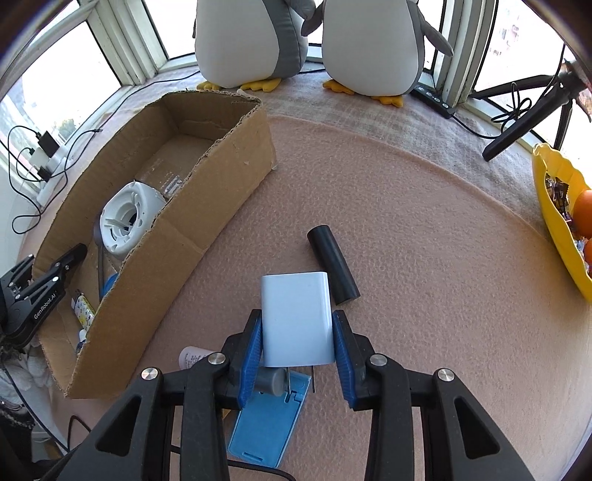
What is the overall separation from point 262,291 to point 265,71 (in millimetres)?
291

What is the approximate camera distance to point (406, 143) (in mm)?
192

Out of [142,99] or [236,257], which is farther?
[142,99]

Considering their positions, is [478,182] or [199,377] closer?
[199,377]

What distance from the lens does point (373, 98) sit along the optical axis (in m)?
0.223

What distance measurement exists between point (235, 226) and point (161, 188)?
0.325 ft

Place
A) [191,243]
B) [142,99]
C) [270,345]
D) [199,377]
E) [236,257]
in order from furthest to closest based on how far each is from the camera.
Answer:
1. [142,99]
2. [236,257]
3. [191,243]
4. [270,345]
5. [199,377]

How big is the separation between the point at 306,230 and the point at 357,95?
0.686ft

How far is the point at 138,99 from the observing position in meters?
0.330

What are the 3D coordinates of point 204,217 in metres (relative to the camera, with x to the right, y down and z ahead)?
(-0.060, -0.026, 0.138)

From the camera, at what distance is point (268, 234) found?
0.543 feet

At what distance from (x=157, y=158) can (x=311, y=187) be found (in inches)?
7.30

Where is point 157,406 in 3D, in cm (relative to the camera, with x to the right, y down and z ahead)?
(-4.6, 4.9, 5.2)

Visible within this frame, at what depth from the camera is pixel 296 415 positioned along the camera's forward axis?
11.6cm

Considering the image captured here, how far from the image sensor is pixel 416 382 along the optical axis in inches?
2.61

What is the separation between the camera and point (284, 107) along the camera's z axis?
0.750 ft

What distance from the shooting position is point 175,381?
0.066m

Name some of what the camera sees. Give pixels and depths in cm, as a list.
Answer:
- white power adapter (296,315): 10.8 cm
